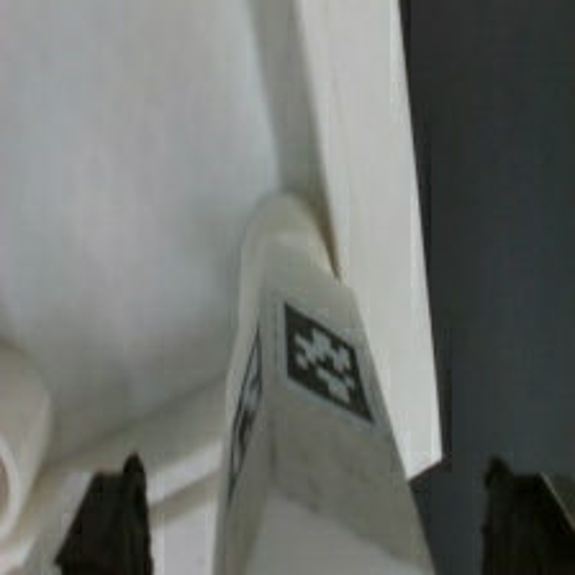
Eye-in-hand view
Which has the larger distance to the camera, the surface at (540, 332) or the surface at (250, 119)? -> The surface at (540, 332) is more distant.
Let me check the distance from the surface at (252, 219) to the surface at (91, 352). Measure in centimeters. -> Just about 6.9 cm.
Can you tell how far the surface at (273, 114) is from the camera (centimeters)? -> Looks like 14.2 cm.
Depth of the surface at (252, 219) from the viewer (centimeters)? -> Looks like 14.7 cm.
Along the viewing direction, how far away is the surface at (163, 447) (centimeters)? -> The surface at (163, 447) sits about 14.8 cm away.
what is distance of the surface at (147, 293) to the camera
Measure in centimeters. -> Somewhere near 15.2 cm.
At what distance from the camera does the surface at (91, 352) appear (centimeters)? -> 15.5 cm or so.
